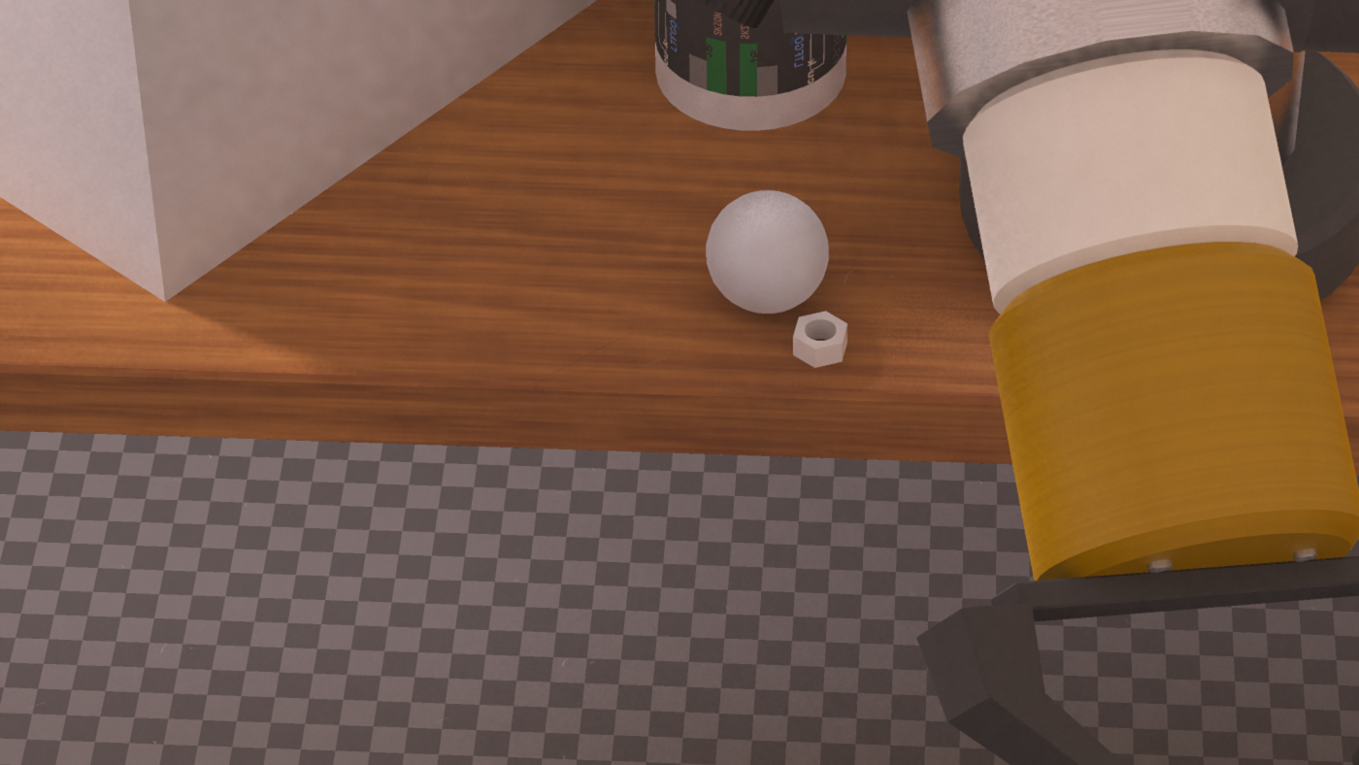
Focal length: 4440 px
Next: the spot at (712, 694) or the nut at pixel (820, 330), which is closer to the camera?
The nut at pixel (820, 330).
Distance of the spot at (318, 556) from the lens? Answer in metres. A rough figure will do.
2.4m.
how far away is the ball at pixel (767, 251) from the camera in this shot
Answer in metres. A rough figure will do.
1.4m.
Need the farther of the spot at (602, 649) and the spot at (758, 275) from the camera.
The spot at (602, 649).
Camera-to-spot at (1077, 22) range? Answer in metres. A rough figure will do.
0.9m.
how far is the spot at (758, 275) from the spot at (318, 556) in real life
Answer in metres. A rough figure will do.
1.0m.
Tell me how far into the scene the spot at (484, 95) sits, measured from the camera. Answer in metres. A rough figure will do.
1.5m.
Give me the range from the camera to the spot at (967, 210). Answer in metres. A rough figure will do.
1.5m.
